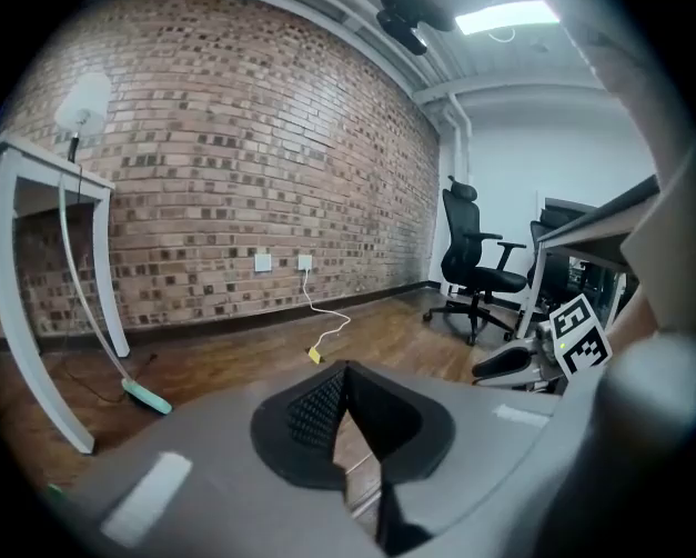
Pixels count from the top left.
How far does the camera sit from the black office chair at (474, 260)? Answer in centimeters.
120.4 cm

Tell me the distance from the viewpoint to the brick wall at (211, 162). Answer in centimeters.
54.8 cm

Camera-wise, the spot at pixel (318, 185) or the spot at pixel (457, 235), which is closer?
the spot at pixel (318, 185)

